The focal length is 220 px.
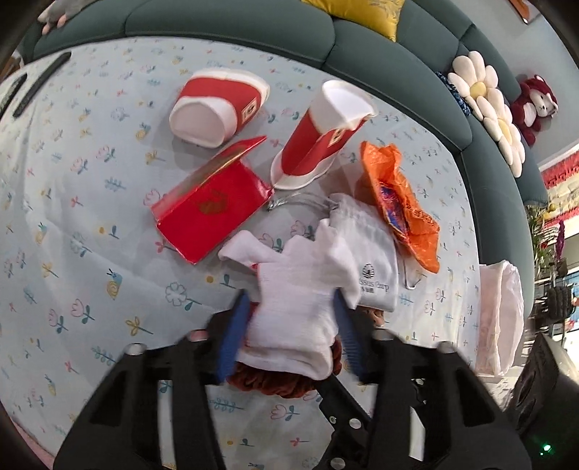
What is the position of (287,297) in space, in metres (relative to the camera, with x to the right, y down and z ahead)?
(-0.002, 0.036, 0.123)

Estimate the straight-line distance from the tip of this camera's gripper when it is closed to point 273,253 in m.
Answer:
0.033

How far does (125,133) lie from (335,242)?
207 mm

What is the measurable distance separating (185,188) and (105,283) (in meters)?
0.094

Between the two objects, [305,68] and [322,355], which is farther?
[305,68]

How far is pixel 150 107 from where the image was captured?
165mm

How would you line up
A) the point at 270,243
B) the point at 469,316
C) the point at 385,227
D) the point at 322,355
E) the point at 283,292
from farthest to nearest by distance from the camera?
1. the point at 469,316
2. the point at 385,227
3. the point at 270,243
4. the point at 283,292
5. the point at 322,355

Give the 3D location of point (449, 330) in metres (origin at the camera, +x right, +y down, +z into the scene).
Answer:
(0.207, 0.124, 0.216)

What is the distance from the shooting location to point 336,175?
0.703 ft

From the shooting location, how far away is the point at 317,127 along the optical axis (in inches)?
5.14

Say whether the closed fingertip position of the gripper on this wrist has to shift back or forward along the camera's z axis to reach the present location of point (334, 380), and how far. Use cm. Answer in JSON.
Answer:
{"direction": "back", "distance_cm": 1.9}

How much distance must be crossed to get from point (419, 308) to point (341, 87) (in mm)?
224

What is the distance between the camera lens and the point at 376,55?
51.0 cm

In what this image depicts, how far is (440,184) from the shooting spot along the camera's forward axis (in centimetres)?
28.8

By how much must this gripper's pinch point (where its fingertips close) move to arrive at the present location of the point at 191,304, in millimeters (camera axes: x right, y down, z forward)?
(-68, 13, 8)

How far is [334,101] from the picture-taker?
12.0 cm

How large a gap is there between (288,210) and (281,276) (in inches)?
2.66

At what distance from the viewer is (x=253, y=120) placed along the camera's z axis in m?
0.201

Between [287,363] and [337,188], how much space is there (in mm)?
162

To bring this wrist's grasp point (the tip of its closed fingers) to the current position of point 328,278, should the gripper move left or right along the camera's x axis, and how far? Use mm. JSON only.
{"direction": "right", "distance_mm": 22}

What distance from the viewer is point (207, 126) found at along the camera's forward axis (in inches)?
5.84

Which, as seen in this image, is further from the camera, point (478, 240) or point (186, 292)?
point (478, 240)

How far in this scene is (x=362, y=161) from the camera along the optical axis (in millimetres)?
183

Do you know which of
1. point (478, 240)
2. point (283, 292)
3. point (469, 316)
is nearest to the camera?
point (283, 292)

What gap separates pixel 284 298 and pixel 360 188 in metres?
0.149

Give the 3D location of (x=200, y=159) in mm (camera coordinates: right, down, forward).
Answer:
(-76, -64, 170)

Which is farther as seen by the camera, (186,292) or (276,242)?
(276,242)
